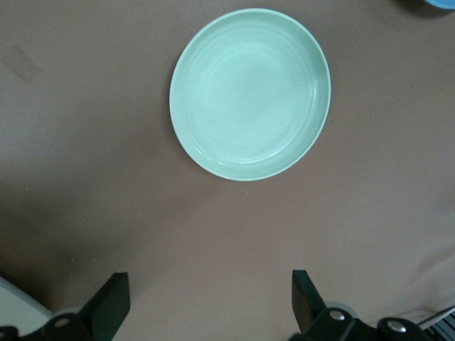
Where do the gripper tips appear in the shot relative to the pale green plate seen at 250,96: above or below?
The gripper tips appear below the pale green plate seen at 250,96 in the shot.
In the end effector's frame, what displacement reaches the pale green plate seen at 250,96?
The gripper should go 3.5 cm right, 14.1 cm up and 18.8 cm forward.
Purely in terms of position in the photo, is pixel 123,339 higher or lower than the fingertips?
Pixel 123,339 is lower in the photo.
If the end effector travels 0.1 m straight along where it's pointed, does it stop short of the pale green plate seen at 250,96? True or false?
True.
